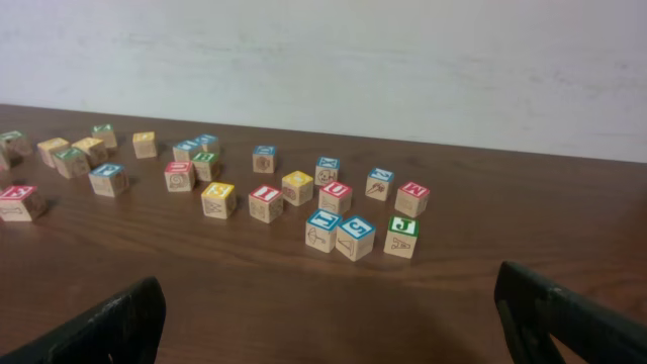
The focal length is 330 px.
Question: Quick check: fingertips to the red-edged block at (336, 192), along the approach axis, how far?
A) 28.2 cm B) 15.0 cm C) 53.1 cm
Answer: A)

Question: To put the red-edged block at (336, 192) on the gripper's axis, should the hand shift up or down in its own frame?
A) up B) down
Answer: B)

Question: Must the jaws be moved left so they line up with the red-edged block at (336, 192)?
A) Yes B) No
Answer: B)

